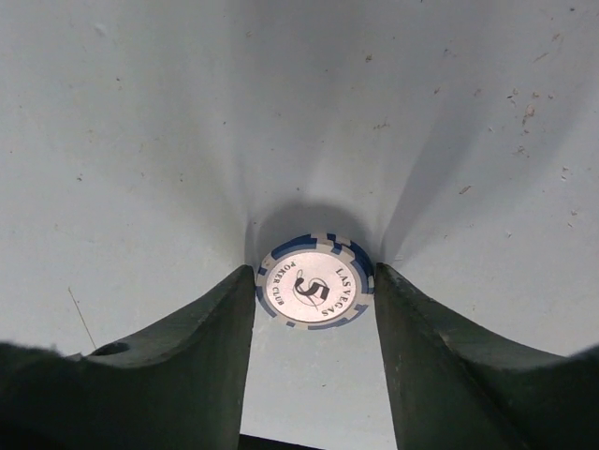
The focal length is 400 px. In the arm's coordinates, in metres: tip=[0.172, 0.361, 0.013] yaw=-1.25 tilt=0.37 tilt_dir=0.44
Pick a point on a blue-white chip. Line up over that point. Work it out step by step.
Blue-white chip: pixel (314, 283)
Where the gripper would land: (314, 273)
Error right in the picture ≈ 0.001 m
Error up in the picture ≈ 0.002 m
Picture right, in the arm's axes = (cos(yaw), sin(yaw)) = (cos(-1.25), sin(-1.25)) = (0.315, -0.949)
Picture up, in the arm's axes = (-sin(yaw), cos(yaw)) = (0.949, 0.315)
Move = error right · picture right + error up · picture up = 0.001 · (0.315, -0.949) + 0.002 · (0.949, 0.315) = (0.002, 0.000) m
Goal = tip + move = (0.172, 0.361) + (0.002, 0.000) = (0.174, 0.361) m
Distance to move = √(0.002² + 0.000²) = 0.002 m
Lined up to begin with (within 0.02 m)? 0.002 < 0.02, so yes
